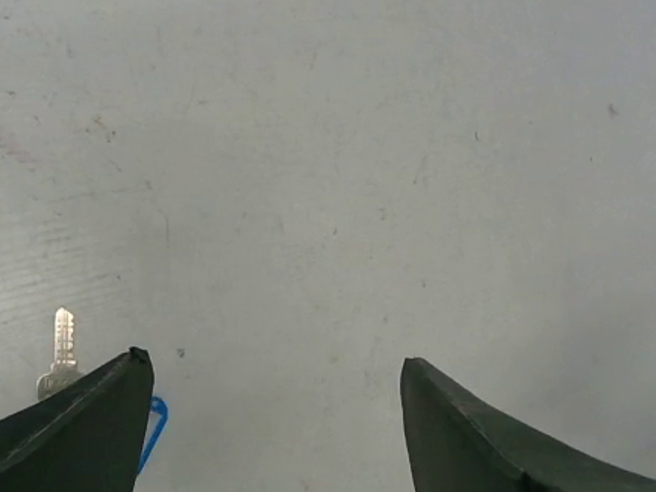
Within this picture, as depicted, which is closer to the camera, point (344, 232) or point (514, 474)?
point (514, 474)

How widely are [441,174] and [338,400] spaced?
0.560 feet

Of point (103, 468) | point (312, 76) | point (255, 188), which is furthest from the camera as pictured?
point (312, 76)

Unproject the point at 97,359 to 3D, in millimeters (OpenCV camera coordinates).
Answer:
(-120, 59, 299)

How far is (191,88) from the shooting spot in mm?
347

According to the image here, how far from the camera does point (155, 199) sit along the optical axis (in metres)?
0.33

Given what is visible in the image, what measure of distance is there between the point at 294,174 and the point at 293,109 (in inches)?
1.62

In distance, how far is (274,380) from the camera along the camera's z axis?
34.1 centimetres

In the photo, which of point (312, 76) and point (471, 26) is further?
point (471, 26)

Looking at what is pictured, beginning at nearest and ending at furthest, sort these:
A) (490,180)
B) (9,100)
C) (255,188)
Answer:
(9,100) < (255,188) < (490,180)

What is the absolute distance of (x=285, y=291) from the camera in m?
0.35

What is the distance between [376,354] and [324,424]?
5.5 cm

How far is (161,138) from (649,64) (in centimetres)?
43.8

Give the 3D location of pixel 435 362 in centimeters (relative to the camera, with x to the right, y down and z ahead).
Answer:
(7.1, 7.7, 39.4)

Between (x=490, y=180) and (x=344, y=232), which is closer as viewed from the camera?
(x=344, y=232)

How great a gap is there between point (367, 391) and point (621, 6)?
0.41 metres

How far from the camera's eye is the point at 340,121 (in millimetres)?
389

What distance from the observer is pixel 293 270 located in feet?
1.17

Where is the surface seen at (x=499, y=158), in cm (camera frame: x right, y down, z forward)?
(12.3, -6.3, 44.7)

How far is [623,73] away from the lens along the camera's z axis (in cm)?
52.7

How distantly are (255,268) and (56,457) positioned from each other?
0.848 ft

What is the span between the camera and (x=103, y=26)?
330 millimetres

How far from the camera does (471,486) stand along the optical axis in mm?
89
